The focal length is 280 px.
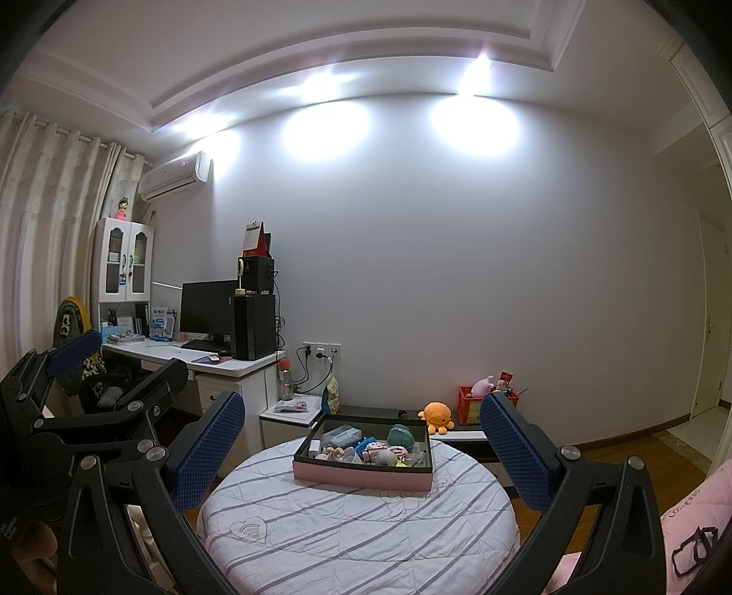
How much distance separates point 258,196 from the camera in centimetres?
180.2

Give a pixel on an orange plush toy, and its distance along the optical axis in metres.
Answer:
[437,415], 1.335 metres

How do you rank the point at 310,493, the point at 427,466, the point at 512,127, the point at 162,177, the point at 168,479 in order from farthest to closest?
the point at 162,177 > the point at 512,127 > the point at 427,466 > the point at 310,493 > the point at 168,479

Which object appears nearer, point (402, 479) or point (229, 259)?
point (402, 479)

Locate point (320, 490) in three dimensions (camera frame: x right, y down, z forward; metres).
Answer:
(-0.077, 0.344, 0.469)

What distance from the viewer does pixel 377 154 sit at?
1.63m

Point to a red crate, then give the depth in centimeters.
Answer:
(471, 403), 138.4 centimeters

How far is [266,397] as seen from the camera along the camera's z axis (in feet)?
5.00

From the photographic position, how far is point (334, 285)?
5.615 ft

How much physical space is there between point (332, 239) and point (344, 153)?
2.016 feet

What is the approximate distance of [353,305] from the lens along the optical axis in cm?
169.4

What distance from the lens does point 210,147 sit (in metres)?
1.91

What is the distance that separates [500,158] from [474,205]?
16.84 inches

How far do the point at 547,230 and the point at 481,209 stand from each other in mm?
474

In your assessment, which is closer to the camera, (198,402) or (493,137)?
(493,137)

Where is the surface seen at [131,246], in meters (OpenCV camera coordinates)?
(-1.989, -0.586, 1.796)

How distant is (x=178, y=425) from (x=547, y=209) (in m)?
3.21

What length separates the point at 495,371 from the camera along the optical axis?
1.55 m

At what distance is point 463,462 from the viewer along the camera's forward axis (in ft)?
1.83
